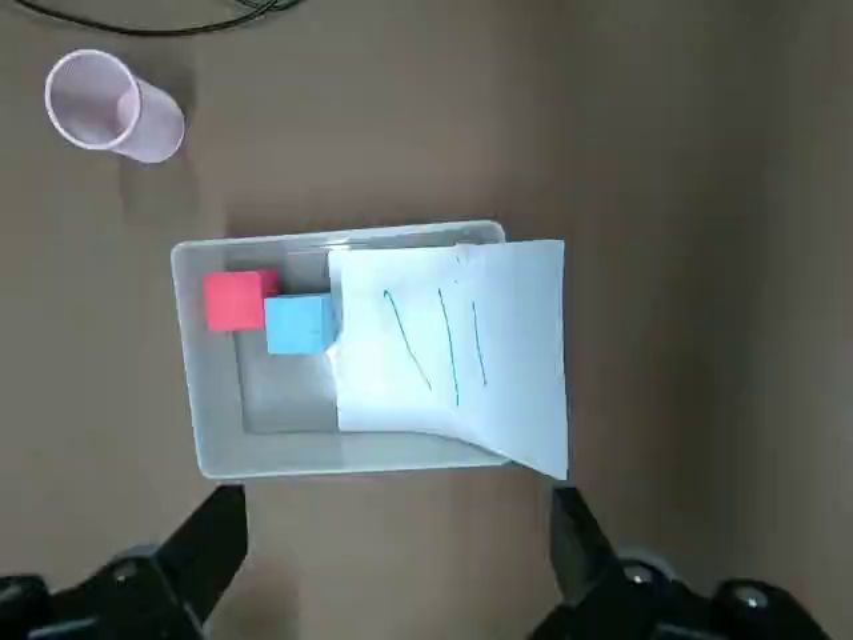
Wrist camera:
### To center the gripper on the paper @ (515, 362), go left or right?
Pretty sure it's right.

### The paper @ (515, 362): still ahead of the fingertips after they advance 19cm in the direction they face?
yes

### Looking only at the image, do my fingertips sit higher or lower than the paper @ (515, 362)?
In the image, the fingertips appear lower than the paper @ (515, 362).

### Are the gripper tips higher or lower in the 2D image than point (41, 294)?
The gripper tips are lower in the 2D image.

